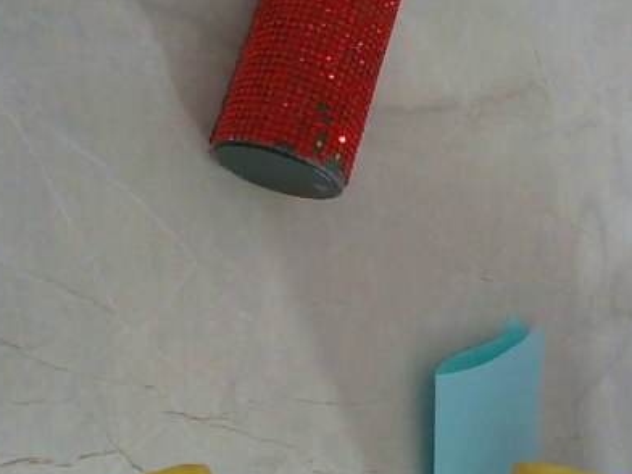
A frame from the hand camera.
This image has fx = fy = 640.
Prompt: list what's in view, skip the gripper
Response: red sparkly cylinder, folded light cyan paper, marbled pale surface

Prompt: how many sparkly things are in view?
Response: one

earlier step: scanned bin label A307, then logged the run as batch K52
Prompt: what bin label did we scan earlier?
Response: The bin label scanned earlier was A307.

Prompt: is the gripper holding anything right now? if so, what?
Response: nothing, as far as I can see

Prompt: Give me the range from the camera to the paper at (484,434). (Unit: centimeters) Roughly is fine. Use a full sentence.
Response: Measured from the camera, the paper at (484,434) is 28 centimeters away.

